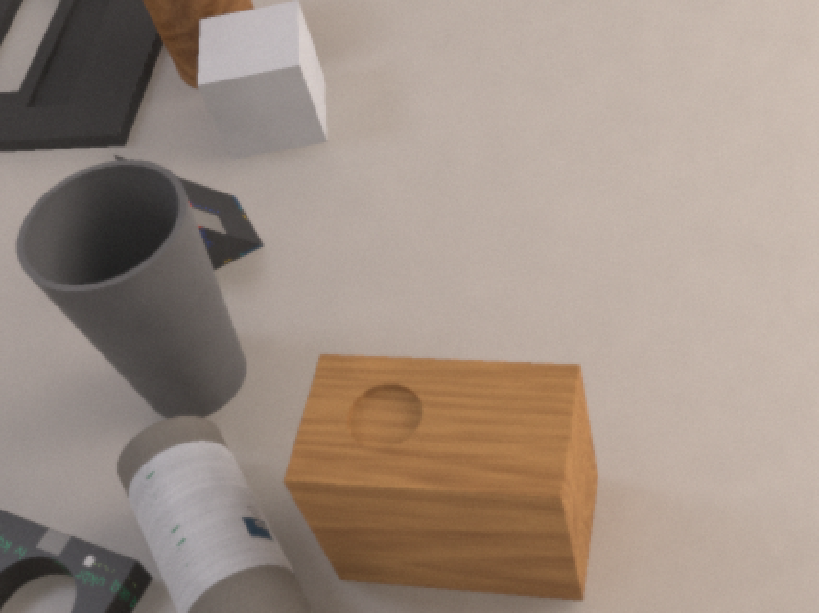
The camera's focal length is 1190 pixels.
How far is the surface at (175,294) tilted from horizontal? 84°
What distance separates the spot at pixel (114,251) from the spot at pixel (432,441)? 7.4 inches
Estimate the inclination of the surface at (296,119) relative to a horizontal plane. 90°
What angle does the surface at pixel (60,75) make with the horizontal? 0°
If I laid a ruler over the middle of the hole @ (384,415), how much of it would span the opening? 1.1 inches
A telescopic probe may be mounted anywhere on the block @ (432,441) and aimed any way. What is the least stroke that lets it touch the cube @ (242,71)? 8.0 inches
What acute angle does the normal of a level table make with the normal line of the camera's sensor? 40°
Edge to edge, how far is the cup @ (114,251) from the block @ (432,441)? 2.7 inches
